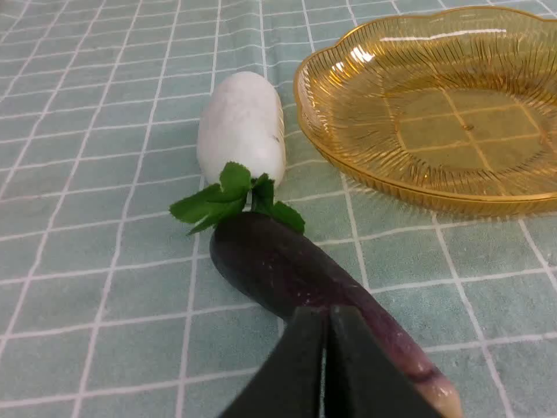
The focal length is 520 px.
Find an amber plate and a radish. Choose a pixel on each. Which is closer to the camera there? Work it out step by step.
Amber plate: at (492, 111), depth ≈ 39.3 cm
Radish: at (239, 129), depth ≈ 31.1 cm
Comparison: 31.1 < 39.3
Closer: radish
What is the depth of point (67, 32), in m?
0.571
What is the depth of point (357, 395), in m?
0.079
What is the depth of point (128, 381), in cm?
24.9
